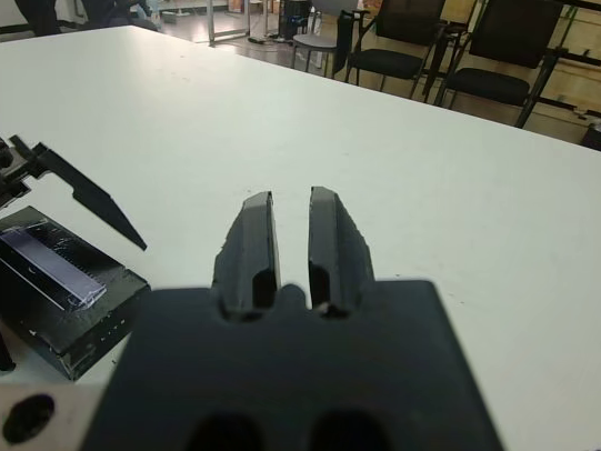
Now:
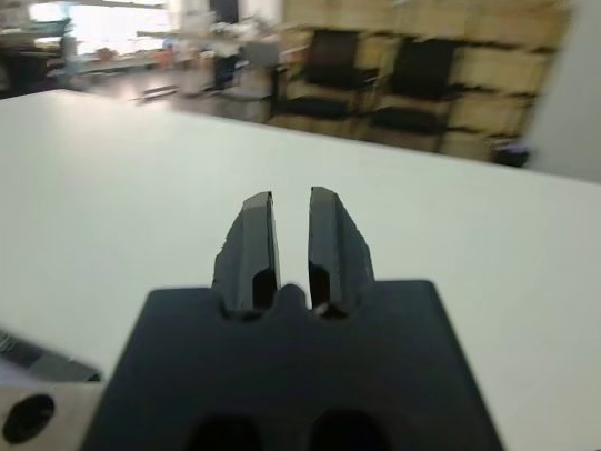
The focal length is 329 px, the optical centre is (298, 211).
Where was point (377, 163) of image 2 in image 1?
[447, 132]
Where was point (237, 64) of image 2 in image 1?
[306, 10]
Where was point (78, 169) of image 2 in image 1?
[146, 108]
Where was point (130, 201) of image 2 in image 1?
[191, 145]
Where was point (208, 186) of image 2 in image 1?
[266, 137]
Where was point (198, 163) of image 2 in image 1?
[258, 114]
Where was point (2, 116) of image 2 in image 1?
[81, 49]
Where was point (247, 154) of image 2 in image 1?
[308, 109]
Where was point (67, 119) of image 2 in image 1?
[139, 57]
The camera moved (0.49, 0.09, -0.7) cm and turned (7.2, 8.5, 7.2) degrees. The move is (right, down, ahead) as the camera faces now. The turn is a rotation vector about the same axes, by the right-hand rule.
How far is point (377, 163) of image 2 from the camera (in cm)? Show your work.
Match in image 1: (447, 132)
Lens distortion: small
Without the rotation = (447, 132) rotated by (-7.2, -8.5, -7.2) degrees = (381, 164)
Parallax in x = 381 − 377 = 4 px, too small to triangulate
Estimated depth ≈ 53.1 cm
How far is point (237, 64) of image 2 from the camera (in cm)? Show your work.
Match in image 1: (306, 10)
Lens distortion: small
Without the rotation = (306, 10) rotated by (-7.2, -8.5, -7.2) degrees = (237, 64)
Parallax in x = 237 − 237 = 0 px, too small to triangulate
Estimated depth ≈ 351.0 cm
